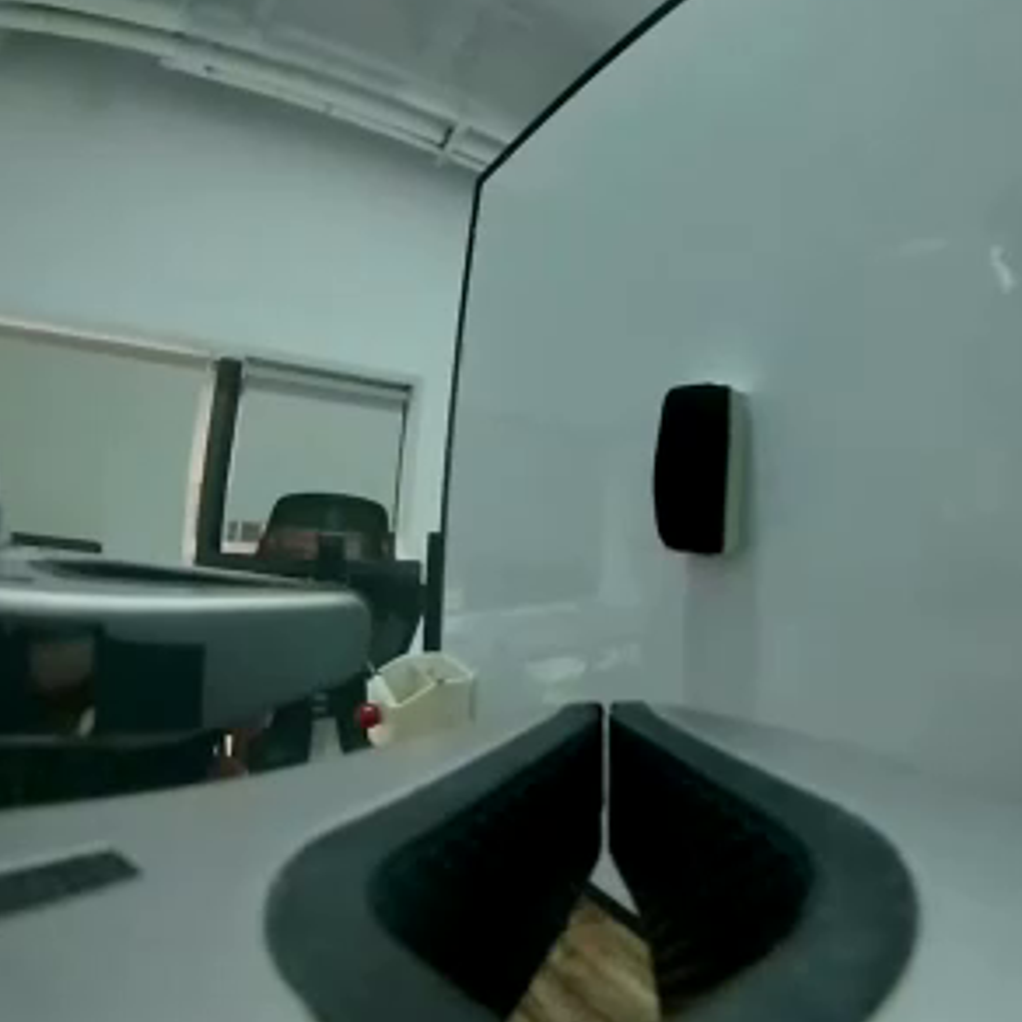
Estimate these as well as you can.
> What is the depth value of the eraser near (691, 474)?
34.9 centimetres
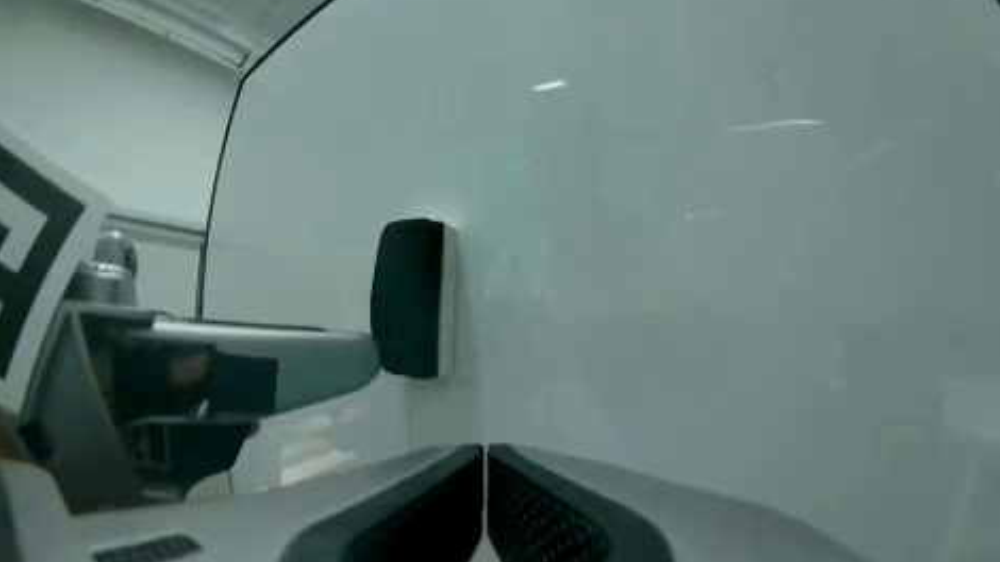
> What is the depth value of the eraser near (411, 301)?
20.8 centimetres
